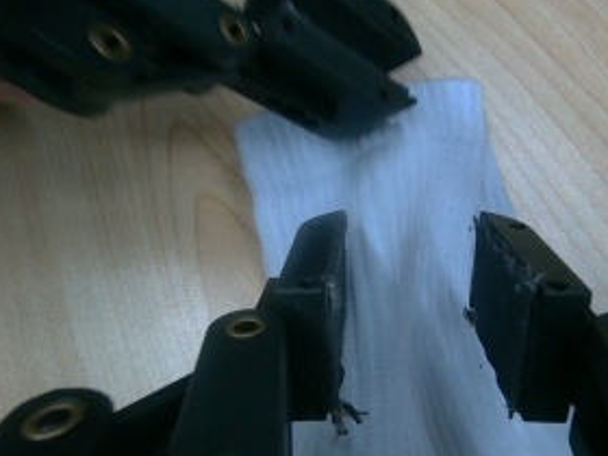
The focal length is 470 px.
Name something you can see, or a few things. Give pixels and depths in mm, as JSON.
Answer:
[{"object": "sock", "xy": [415, 179], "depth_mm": 118}]

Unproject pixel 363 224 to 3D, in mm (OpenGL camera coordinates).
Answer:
(15, 1, -115)

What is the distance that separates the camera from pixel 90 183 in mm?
155

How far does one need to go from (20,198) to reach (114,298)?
0.156 feet

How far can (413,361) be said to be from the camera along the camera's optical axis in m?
0.10

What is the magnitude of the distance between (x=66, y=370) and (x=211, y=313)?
0.04m

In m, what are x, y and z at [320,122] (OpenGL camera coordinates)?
(0.004, 0.025, -0.115)

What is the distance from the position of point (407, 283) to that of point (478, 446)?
3.7 cm

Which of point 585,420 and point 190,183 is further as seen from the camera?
point 190,183

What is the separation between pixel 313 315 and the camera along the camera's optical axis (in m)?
0.07

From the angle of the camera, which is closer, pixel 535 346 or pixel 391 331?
pixel 535 346

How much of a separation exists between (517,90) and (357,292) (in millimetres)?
89

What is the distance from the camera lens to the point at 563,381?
0.224 feet

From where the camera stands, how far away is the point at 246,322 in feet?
0.23

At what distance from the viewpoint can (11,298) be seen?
145 millimetres

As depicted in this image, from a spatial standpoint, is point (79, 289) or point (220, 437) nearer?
point (220, 437)

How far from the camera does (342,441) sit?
105 millimetres

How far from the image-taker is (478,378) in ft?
0.32
